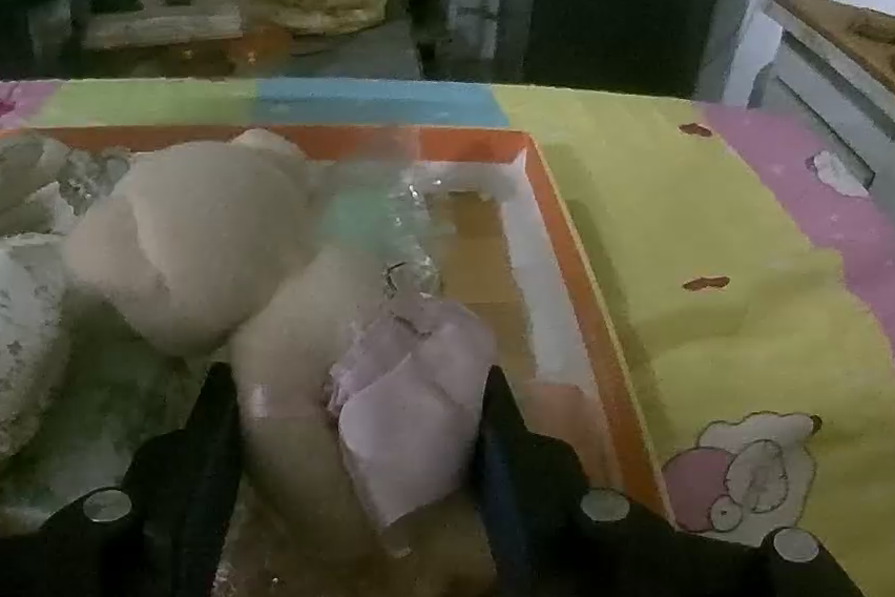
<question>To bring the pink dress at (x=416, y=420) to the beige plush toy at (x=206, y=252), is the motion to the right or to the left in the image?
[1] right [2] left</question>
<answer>[2]</answer>
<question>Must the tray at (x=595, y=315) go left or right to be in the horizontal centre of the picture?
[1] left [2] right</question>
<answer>[1]</answer>
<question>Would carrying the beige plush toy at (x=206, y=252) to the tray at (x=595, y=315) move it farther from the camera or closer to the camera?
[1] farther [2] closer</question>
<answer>[1]</answer>
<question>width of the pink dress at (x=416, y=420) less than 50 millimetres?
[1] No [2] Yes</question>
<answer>[2]</answer>
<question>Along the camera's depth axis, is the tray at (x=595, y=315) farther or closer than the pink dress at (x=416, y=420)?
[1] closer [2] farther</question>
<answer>[2]</answer>
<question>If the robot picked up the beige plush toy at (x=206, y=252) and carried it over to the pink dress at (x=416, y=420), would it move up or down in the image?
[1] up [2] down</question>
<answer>[2]</answer>
